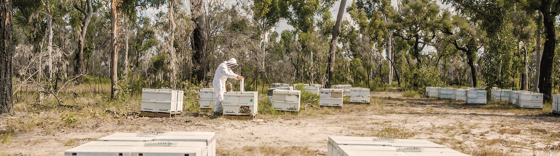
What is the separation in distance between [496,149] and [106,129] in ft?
26.5

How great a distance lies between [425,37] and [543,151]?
82.9 ft

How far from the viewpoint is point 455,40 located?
23675 millimetres

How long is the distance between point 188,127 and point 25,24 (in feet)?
87.5

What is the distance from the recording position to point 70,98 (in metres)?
12.2

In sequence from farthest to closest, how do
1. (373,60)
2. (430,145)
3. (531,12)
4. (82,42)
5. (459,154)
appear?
(373,60) → (82,42) → (531,12) → (430,145) → (459,154)

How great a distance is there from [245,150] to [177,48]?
10751 millimetres

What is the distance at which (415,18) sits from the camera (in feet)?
80.8

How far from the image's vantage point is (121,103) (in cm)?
1125

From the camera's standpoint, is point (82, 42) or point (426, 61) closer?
point (82, 42)

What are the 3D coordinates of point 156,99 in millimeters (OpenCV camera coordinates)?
(-3541, 602, 9589)

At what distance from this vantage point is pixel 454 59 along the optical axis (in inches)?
1851

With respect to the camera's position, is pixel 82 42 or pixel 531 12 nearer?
pixel 531 12

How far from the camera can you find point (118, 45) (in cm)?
1205

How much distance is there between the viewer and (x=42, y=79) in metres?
14.5

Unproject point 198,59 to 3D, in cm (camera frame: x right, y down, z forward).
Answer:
(-403, -92, 1655)

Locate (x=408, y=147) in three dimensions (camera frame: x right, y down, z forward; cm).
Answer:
(119, 64, 306)

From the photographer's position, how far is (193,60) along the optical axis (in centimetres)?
1662

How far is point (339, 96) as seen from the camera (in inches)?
535

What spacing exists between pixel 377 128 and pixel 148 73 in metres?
11.1

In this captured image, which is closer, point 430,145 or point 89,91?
point 430,145

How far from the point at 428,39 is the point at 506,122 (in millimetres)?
21100

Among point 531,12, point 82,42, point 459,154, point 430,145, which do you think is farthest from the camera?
point 82,42
